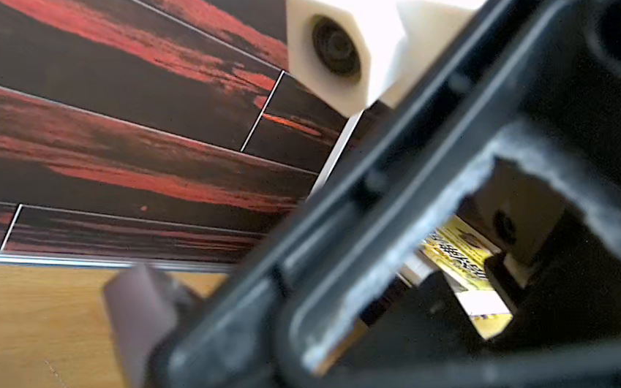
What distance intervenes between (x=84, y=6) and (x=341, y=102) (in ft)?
1.218

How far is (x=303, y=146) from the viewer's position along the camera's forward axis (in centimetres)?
70.8

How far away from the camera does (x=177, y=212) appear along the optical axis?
24.40 inches

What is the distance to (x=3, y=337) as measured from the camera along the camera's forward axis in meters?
0.380

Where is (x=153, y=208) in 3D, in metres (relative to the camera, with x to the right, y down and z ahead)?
(-0.192, 0.016, 0.592)

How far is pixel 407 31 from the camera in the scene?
12.0 centimetres

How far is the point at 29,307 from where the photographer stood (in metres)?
0.422

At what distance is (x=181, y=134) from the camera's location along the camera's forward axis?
22.01 inches

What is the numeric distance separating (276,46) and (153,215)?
24.5cm

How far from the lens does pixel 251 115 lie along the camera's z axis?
612 mm

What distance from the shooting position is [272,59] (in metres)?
0.586

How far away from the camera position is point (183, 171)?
0.590m

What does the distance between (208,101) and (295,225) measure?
52.6 cm

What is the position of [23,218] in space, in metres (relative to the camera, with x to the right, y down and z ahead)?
(-0.296, 0.023, 0.488)

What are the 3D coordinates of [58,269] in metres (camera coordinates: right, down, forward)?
(-0.257, 0.071, 0.486)

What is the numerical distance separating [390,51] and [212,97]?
0.462m
